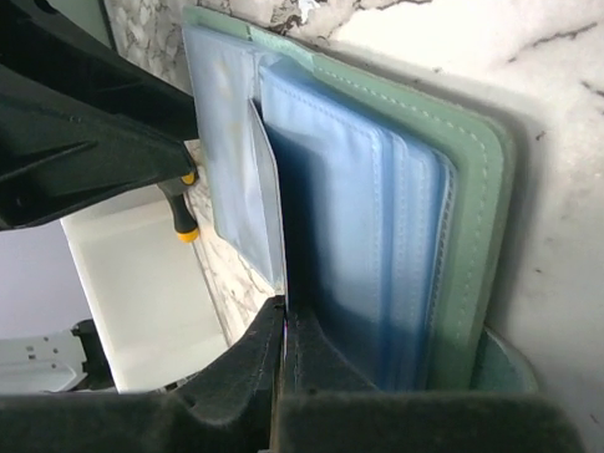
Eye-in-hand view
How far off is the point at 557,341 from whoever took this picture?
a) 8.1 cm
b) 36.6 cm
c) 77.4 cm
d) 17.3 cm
a)
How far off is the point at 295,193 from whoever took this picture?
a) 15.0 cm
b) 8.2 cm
a)
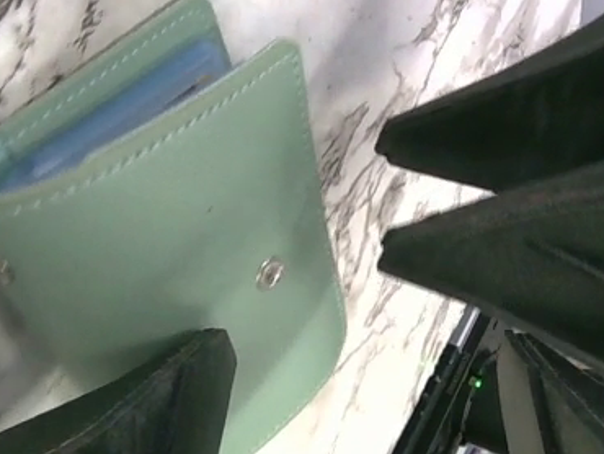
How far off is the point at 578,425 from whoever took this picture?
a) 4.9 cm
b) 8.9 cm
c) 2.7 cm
b)
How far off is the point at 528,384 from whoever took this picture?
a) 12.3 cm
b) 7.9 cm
a)
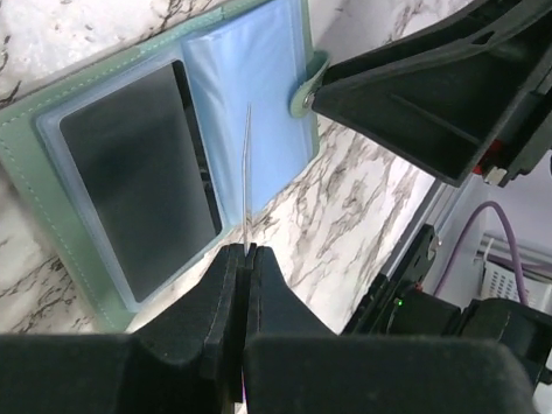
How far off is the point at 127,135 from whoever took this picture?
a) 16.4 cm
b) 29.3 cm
a)
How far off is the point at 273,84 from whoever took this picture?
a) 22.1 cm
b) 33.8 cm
a)
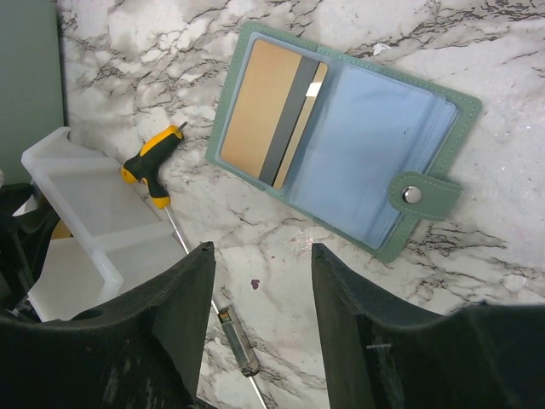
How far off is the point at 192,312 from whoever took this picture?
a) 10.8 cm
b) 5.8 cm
a)
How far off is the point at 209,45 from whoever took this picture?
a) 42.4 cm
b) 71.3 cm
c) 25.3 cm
c)
